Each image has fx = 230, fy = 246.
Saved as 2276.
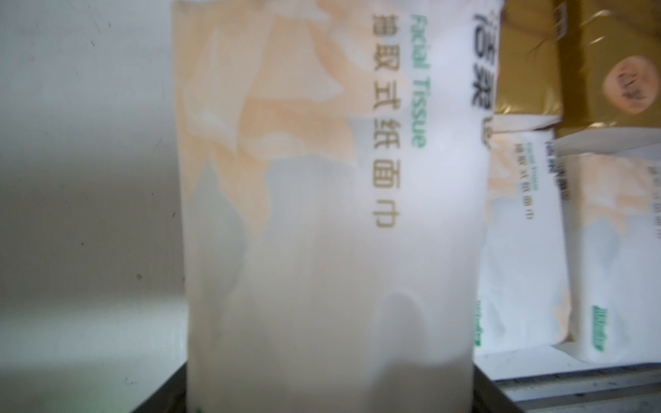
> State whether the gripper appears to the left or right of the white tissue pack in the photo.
left
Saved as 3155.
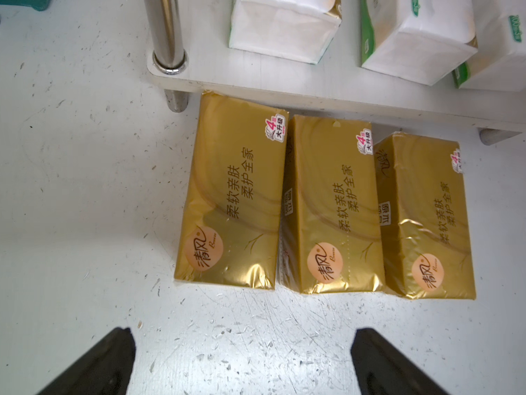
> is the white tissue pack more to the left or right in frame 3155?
right
